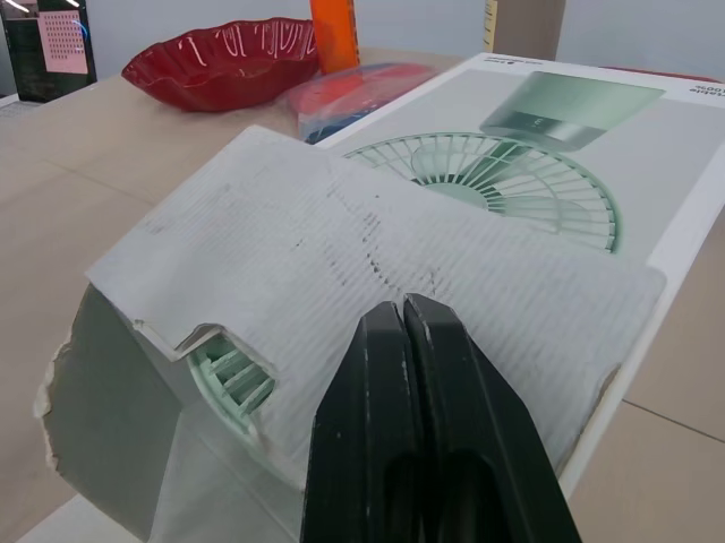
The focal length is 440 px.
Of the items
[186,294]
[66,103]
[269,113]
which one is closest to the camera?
[186,294]

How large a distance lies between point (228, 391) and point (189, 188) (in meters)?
0.085

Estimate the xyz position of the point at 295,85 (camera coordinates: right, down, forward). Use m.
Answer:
(-0.075, -0.211, 0.488)

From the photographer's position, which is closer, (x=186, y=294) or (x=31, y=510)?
(x=186, y=294)

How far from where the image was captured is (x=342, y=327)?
0.359 feet

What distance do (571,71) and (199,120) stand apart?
1.250ft

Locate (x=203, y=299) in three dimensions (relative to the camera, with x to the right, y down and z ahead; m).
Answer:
(-0.045, 0.006, 0.126)

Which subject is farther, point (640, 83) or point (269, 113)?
point (269, 113)

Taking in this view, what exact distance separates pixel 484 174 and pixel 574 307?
0.267 feet

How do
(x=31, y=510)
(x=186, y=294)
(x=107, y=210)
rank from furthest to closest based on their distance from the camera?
(x=107, y=210), (x=31, y=510), (x=186, y=294)

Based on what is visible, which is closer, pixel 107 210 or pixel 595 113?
pixel 595 113

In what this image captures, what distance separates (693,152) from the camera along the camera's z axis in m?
0.160

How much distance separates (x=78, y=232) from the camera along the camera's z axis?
0.333m

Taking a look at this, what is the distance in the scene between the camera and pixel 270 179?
0.158 metres

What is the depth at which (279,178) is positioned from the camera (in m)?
0.158

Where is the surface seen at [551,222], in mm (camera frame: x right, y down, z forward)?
(61, -17, 142)

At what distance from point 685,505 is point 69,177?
0.490 metres

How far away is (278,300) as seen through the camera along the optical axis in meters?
0.120

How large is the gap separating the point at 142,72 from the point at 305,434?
56.8 centimetres

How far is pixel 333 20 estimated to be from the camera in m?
0.452

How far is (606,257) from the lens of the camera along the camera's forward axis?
11.2cm

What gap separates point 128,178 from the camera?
0.393m

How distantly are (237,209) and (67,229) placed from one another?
0.263 m
